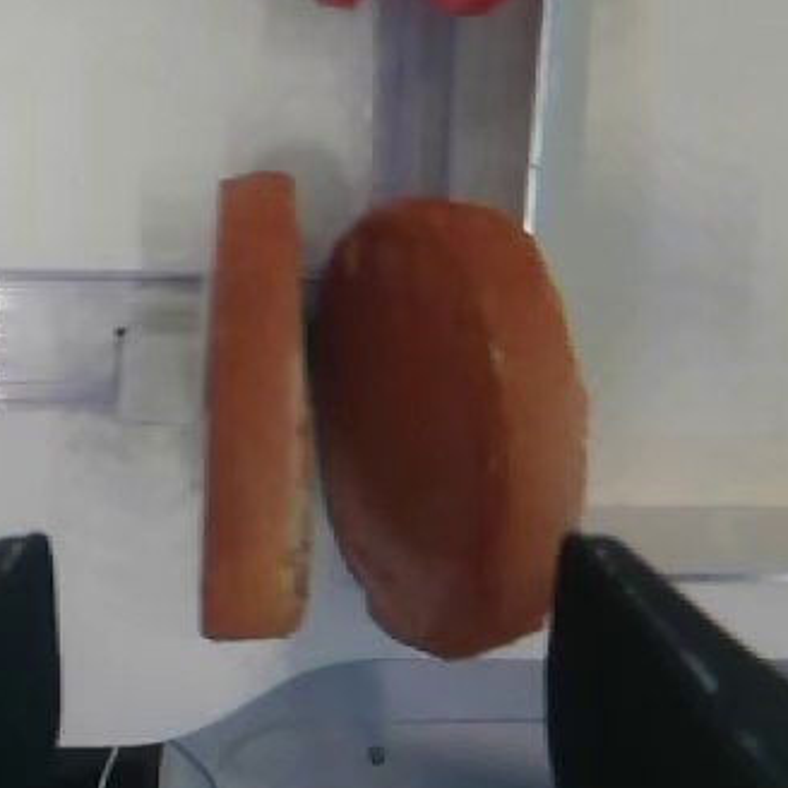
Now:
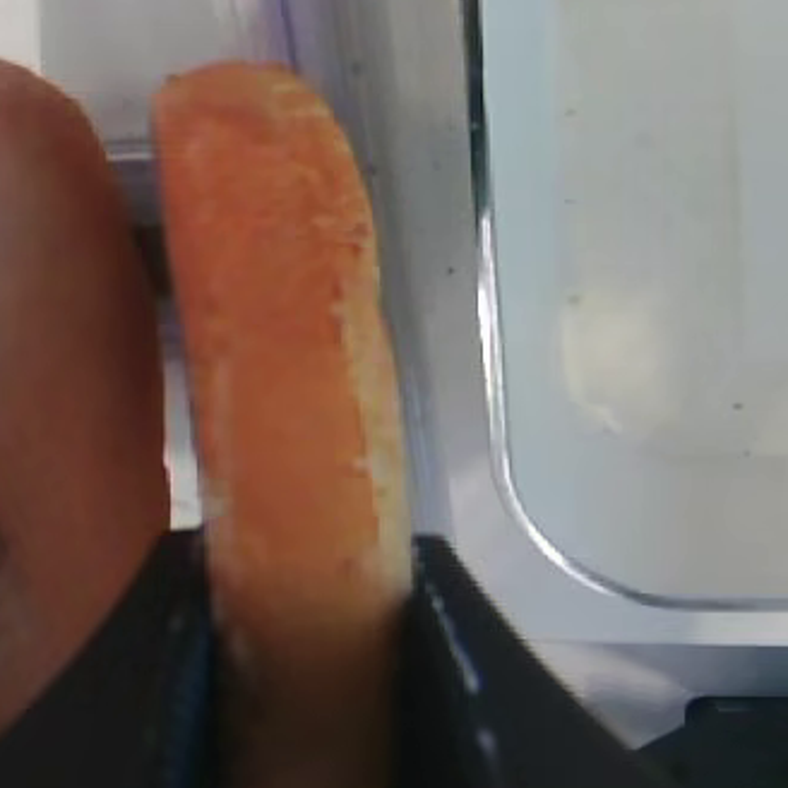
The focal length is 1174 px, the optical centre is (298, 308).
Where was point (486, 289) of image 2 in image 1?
hidden
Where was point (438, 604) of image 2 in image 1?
on the gripper
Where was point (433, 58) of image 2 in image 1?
hidden
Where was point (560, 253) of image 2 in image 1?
hidden
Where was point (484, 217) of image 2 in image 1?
hidden
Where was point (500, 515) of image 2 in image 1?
hidden
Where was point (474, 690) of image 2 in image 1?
on the gripper
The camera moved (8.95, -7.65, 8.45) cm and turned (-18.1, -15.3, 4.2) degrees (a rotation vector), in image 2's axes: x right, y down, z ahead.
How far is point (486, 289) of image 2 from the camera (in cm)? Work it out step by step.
In image 1: hidden, so can't triangulate
Depth by eye ≈ 18.3 cm
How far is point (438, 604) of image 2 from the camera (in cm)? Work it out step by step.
In image 1: it moves with the camera, so can't triangulate
Depth by eye ≈ 9.9 cm
